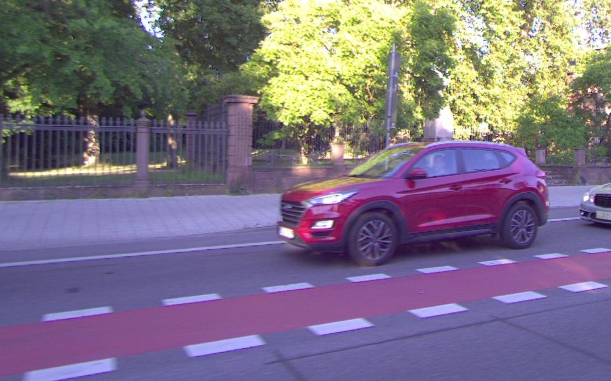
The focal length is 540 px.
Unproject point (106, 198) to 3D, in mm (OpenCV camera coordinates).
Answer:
(-4842, 141, 14356)

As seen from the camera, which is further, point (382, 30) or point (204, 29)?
point (204, 29)

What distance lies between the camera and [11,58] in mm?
15168

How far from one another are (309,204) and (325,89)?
8.32 metres

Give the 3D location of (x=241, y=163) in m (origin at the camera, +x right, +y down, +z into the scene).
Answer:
(-1.76, -0.75, 15.86)

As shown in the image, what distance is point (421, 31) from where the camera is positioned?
16.5 meters

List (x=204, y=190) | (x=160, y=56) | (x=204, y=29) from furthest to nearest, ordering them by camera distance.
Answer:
(x=204, y=29), (x=160, y=56), (x=204, y=190)

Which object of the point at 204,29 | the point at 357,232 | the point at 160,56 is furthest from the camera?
the point at 204,29

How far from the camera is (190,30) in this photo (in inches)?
1163

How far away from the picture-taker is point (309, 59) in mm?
15234

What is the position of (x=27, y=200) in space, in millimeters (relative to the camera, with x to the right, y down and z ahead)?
(-6289, 186, 13604)

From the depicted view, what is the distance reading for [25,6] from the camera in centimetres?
1384

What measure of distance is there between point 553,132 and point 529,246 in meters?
18.9

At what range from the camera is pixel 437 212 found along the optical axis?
756 cm

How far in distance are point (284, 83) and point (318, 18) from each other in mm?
2507

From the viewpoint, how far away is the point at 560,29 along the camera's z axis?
38516mm

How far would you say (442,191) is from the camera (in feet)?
24.7

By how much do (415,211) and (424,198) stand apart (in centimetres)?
20

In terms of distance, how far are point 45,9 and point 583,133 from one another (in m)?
22.6

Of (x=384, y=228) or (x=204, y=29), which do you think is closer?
(x=384, y=228)

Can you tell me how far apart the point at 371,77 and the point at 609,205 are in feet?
27.4

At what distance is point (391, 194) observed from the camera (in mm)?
7205

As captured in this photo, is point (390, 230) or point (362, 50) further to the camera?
point (362, 50)
